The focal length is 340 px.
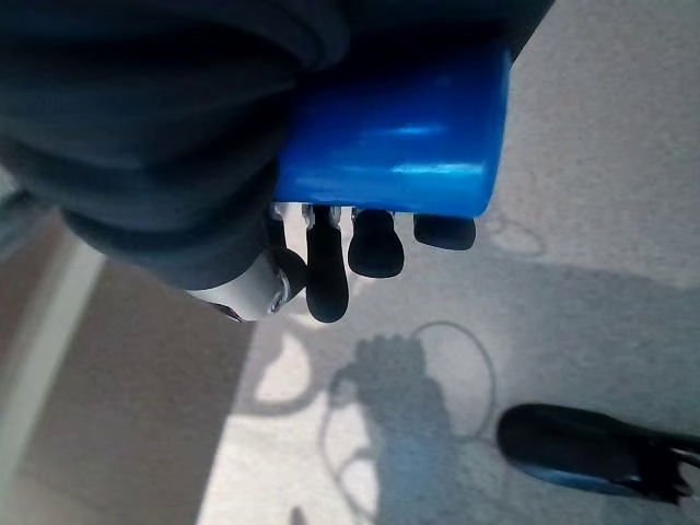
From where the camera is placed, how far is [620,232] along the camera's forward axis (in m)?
0.458

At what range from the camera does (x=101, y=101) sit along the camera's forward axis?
0.044m

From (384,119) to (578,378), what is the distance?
1.525 ft

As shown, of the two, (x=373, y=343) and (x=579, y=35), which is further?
(x=579, y=35)

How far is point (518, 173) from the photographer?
0.507 metres

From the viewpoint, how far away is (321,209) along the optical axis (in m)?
0.143

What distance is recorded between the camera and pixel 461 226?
0.453ft

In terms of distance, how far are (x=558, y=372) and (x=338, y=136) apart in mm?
457

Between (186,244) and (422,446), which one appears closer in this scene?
(186,244)

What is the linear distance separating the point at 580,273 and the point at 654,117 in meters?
0.279

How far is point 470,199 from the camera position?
82 millimetres

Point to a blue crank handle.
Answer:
[394,137]

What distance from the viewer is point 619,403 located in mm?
402

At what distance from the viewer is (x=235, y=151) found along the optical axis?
0.206 feet

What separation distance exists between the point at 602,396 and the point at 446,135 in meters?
0.471

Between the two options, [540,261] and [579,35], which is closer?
[540,261]

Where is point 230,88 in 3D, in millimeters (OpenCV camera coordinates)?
(-15, -29, 52)

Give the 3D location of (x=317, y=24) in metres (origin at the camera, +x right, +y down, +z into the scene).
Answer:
(-0.002, -0.038, 0.052)
